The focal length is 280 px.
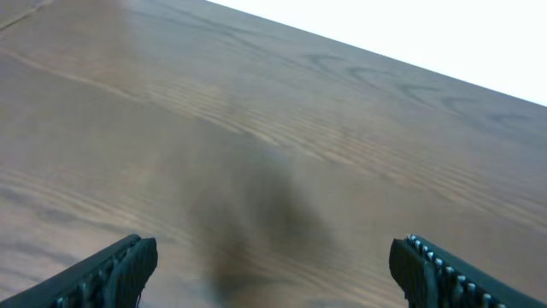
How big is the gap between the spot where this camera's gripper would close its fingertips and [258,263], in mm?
243

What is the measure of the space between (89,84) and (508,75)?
0.82 metres

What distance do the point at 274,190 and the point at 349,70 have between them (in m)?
0.33

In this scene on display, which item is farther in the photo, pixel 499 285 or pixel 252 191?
pixel 252 191

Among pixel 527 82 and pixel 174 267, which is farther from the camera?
pixel 527 82

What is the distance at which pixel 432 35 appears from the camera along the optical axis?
0.57m

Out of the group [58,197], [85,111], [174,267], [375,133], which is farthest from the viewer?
[375,133]

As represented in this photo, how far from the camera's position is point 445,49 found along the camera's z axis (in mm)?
587

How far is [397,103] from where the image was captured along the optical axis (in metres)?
0.53

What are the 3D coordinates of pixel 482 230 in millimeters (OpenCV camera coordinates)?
(299, 110, 398)

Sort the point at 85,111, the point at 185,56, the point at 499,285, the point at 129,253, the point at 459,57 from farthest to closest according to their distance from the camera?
the point at 459,57 → the point at 185,56 → the point at 85,111 → the point at 129,253 → the point at 499,285

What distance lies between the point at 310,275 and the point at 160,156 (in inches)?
9.78

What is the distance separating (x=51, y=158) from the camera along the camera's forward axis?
1.148 feet

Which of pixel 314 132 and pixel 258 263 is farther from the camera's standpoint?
pixel 314 132

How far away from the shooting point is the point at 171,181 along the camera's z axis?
1.180ft

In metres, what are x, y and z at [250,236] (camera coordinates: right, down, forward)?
(-0.030, 0.099, 0.336)

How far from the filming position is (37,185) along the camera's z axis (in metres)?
0.33

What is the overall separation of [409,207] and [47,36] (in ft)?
2.17

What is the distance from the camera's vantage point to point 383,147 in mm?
459

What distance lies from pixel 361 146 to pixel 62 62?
50.8 centimetres

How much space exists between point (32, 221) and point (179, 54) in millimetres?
343

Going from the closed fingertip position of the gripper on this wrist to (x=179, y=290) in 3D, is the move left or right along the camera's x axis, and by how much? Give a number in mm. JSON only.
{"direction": "left", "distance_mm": 100}

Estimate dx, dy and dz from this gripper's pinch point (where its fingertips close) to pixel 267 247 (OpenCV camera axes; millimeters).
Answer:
(-8, 78, 236)

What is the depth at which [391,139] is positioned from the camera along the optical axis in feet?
1.56

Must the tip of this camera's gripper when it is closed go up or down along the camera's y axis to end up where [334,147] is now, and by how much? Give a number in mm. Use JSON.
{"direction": "up", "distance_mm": 44}

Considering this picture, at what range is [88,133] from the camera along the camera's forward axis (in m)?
0.38

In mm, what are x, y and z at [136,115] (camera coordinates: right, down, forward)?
(-207, -57, 411)
